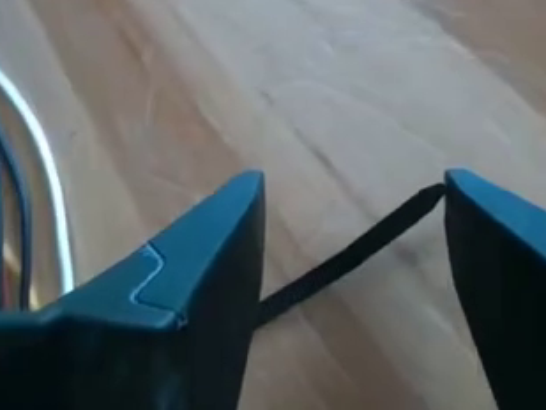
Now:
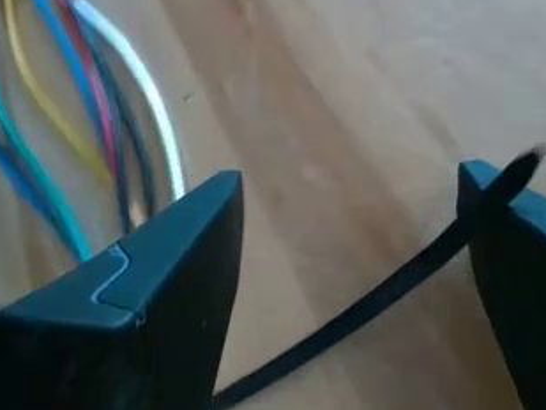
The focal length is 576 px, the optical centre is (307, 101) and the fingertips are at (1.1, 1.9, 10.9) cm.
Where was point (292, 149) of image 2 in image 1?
[183, 179]
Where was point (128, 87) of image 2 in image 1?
[8, 125]
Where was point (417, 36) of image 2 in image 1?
[301, 78]
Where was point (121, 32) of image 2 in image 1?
[3, 73]
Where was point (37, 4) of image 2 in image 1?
out of view
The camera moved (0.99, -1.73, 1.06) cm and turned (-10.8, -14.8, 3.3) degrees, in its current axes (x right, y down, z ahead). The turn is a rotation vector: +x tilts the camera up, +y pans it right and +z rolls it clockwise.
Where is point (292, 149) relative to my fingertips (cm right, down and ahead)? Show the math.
In image 1: (183, 179)
Lens distortion: small
Without the rotation = (183, 179) rotated by (10.8, 14.8, -3.3) degrees = (336, 71)
Disparity in y = 71 - 149 = -78 px
Pixels from centre = 71 - 101 = -30 px
Depth = (focal length * move down - pixels from centre * move ahead) / disparity = (576 * (-1.73) - (-30) * 1.06) / (-78) = (-996.48 - (-31.8)) / (-78) = -964.68 / (-78) = 12.4 cm
Right of the camera = (x - centre x) * depth / focal length = (292 - 307) * 12.4 / 576 = -0.3 cm
Down from the camera = (y - centre y) * depth / focal length = (149 - 101) * 12.4 / 576 = 1.0 cm
From the fingertips = (right, down, depth) - fingertips = (-0.3, 1.0, 12.4) - (1.1, 1.9, 10.9) = (-1.4, -0.9, 1.5) cm
Between the fingers? no
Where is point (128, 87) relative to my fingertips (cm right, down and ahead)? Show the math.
In image 1: (8, 125)
Lens distortion: small
Without the rotation = (8, 125) rotated by (10.8, 14.8, -3.3) degrees = (175, 30)
Disparity in y = 30 - 87 = -57 px
Pixels from centre = 30 - 101 = -71 px
Depth = (focal length * move down - pixels from centre * move ahead) / disparity = (576 * (-1.73) - (-71) * 1.06) / (-57) = (-996.48 - (-75.26)) / (-57) = -921.22 / (-57) = 16.2 cm
Right of the camera = (x - centre x) * depth / focal length = (128 - 307) * 16.2 / 576 = -5.0 cm
Down from the camera = (y - centre y) * depth / focal length = (87 - 101) * 16.2 / 576 = -0.4 cm
From the fingertips = (right, down, depth) - fingertips = (-5.0, -0.4, 16.2) - (1.1, 1.9, 10.9) = (-6.1, -2.3, 5.3) cm
Between the fingers? no
